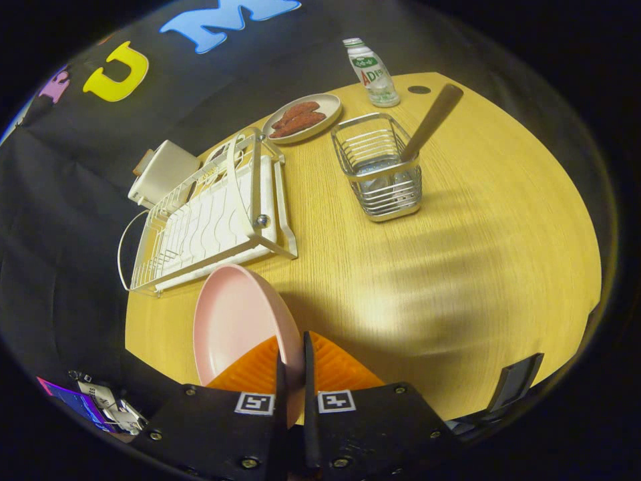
How much distance separates the camera from the white box seen at <161, 172>?
1) 18.2 inches
2) 8.7 inches
Answer:
1) 18.2 inches
Estimate the distance between the camera and the pink plate seen at <234, 321>.
1) 8.2 inches
2) 4.6 inches
3) 2.6 inches
Answer:
1) 8.2 inches
Along the viewing direction, how far away is the surface at <181, 106>?
1) 30.8 inches
2) 19.2 inches
Answer:
2) 19.2 inches
For this image, determine the depth of the wooden table seen at <465, 267>.
1) 3.3 inches
2) 7.3 inches
3) 2.2 inches
4) 4.9 inches
Answer:
2) 7.3 inches
